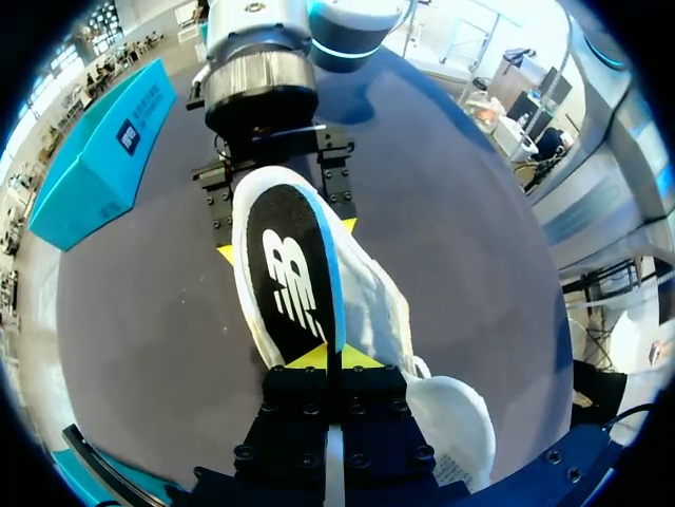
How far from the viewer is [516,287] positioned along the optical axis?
0.225 metres

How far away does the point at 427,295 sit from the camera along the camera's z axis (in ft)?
0.716

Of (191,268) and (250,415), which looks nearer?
(250,415)

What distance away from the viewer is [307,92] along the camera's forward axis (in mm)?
91

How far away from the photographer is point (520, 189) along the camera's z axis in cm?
28.3

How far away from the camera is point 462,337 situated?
0.204 meters

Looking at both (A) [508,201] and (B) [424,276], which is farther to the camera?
(A) [508,201]

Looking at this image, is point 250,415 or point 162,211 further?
point 162,211

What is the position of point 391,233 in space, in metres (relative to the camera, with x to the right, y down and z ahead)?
(0.061, -0.027, 0.238)

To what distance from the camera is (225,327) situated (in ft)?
0.649

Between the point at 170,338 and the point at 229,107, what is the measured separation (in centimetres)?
23.6

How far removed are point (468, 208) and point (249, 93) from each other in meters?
0.284

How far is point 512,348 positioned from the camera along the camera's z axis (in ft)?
0.655

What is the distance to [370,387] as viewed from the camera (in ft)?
0.234

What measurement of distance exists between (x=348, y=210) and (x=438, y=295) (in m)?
0.132

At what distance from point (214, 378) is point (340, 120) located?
37.7 cm

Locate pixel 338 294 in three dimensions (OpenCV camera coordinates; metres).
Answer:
(0.001, 0.016, 0.098)

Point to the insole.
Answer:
[290, 275]
